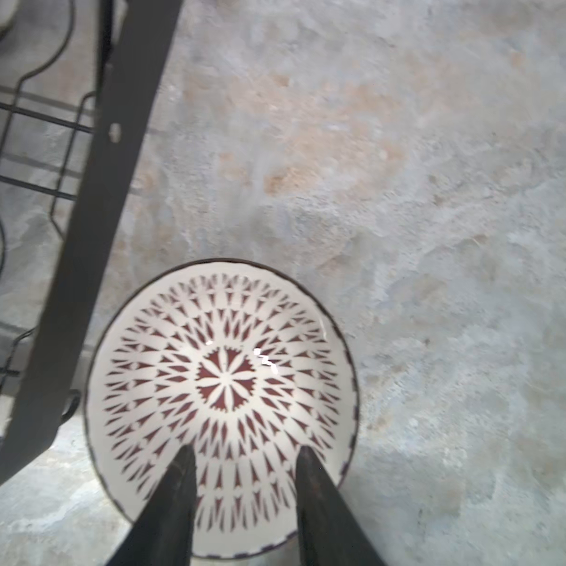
The off-center distance of the rack located at (90, 245) from the gripper centerline is 7.9 centimeters to the left.
The camera sees the rack located at (90, 245) at a depth of 15.5 centimeters.
Straight-line range from the fingertips to the bowl located at (222, 392): 8.7 centimeters.
Pointing the TCP at the rack located at (90, 245) means moving it in the image up.
